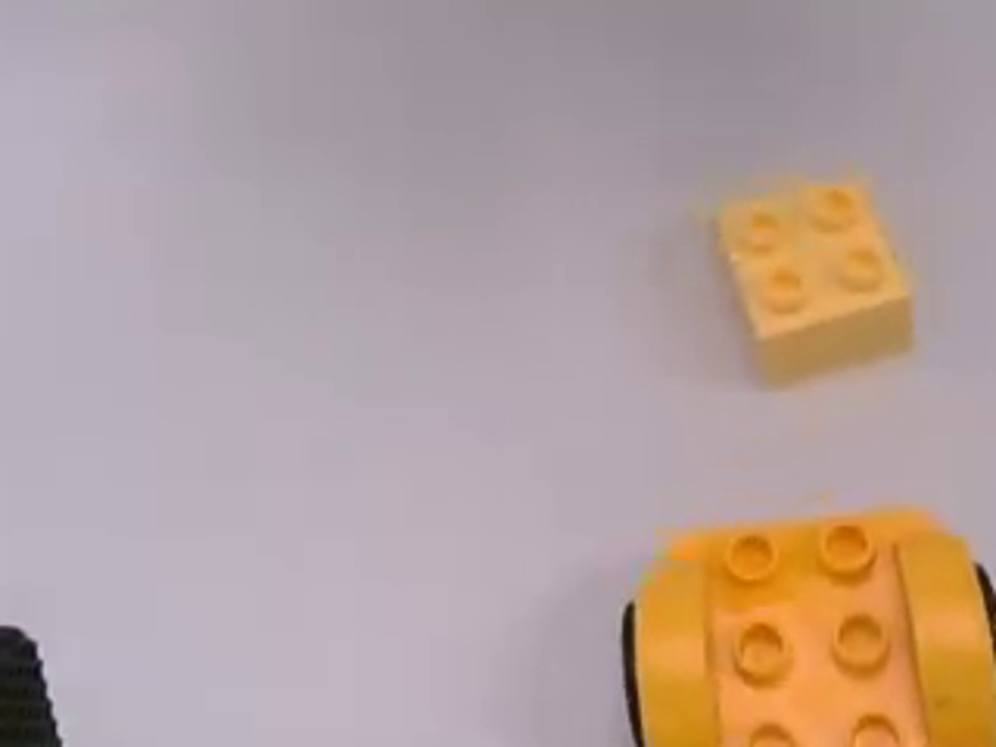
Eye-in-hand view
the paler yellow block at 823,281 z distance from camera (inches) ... 10
